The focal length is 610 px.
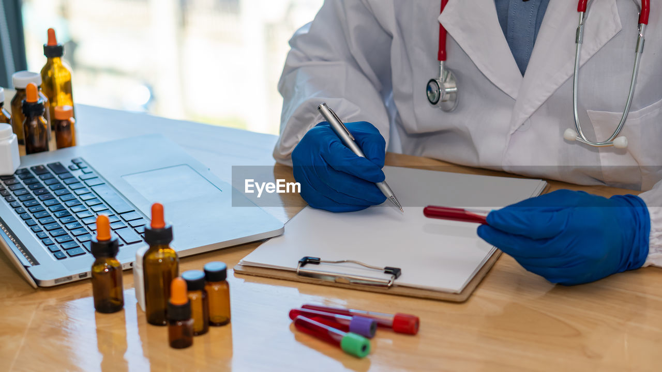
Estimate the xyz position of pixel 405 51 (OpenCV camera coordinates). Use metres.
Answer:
(0.17, -0.30, 1.35)

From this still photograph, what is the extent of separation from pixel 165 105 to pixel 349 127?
109 inches

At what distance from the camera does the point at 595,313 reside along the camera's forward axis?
2.38 ft

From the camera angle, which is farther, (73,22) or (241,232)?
(73,22)

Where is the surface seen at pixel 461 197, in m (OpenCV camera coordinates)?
(0.22, 0.02, 1.04)

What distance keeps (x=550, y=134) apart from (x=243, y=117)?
8.74ft

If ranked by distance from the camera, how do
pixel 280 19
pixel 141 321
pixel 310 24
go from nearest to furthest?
pixel 141 321
pixel 310 24
pixel 280 19

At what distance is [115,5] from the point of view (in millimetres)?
3514

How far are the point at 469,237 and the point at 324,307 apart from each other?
10.9 inches

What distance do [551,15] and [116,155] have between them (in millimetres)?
871

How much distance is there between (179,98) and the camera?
3.64m

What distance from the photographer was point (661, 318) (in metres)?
0.72

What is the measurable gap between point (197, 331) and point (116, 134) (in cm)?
83

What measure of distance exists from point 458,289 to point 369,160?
0.33 metres

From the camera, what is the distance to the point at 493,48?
3.91 feet

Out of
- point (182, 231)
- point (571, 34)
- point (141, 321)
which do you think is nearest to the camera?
point (141, 321)

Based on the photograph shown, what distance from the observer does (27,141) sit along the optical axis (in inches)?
48.3

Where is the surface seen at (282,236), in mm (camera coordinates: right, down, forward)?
(-73, 76, 902)

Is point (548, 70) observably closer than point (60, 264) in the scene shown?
No

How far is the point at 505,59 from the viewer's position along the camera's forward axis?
118cm

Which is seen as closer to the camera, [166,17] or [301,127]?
[301,127]

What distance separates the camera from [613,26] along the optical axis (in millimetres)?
1053

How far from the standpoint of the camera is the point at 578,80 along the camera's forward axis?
1.11 m
